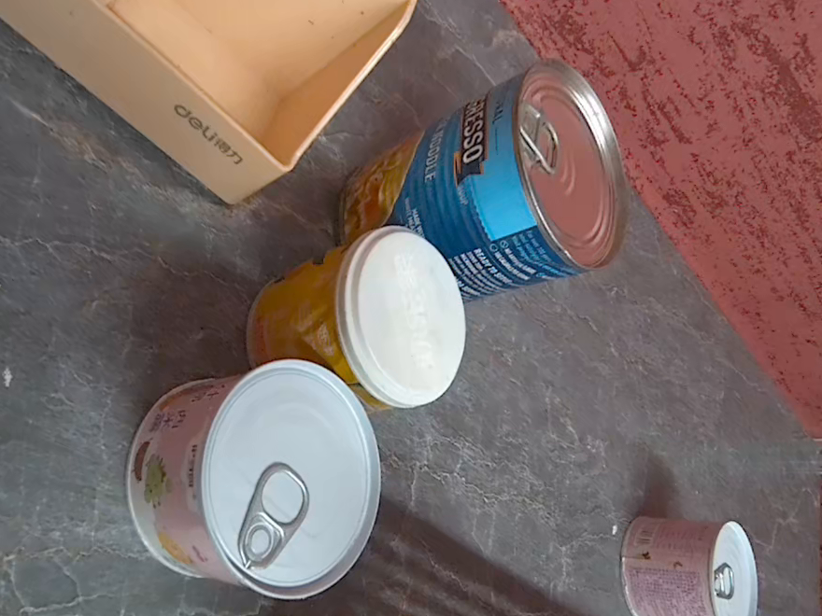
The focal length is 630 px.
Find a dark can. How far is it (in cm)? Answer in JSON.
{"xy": [509, 179], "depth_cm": 24.6}
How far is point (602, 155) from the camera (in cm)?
28.9
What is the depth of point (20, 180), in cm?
23.0
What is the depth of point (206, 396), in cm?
21.5
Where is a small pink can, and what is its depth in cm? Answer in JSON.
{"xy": [689, 564], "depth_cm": 42.6}
